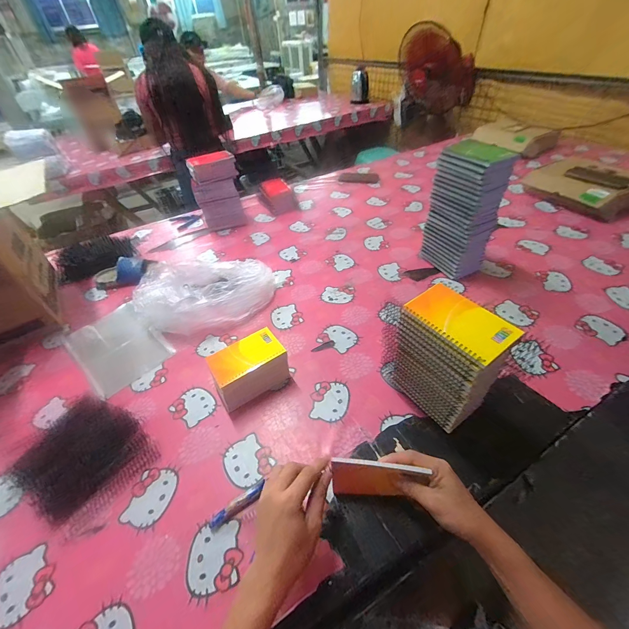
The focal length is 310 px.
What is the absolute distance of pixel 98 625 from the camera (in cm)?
37.6

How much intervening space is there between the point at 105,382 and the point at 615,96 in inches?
93.88

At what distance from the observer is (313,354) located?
2.126 feet

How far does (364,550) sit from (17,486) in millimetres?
563

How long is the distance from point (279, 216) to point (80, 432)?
86.0 cm

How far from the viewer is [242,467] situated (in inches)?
19.53

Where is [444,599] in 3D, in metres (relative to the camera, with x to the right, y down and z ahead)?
(0.222, 0.487, 0.522)

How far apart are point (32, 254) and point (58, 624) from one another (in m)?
0.838

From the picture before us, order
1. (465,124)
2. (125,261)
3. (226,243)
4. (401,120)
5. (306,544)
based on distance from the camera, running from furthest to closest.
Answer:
(401,120) > (465,124) > (226,243) > (125,261) > (306,544)

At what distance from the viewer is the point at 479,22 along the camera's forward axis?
5.726ft

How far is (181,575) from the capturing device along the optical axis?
0.404 metres

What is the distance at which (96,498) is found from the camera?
480 millimetres

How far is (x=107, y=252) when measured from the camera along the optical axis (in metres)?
1.004

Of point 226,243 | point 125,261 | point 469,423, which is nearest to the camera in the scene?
point 469,423

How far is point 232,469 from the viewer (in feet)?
1.621

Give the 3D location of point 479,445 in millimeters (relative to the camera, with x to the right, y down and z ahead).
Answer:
(273, 217, 505)

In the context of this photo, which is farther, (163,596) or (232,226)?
(232,226)

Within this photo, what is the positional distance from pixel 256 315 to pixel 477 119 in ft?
6.740

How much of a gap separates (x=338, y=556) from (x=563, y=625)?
245 mm

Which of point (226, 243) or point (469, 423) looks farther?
point (226, 243)

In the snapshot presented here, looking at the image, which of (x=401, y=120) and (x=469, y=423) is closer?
(x=469, y=423)

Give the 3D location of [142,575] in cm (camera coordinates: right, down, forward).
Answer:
(-22.9, 34.8, 40.7)

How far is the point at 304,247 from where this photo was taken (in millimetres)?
957
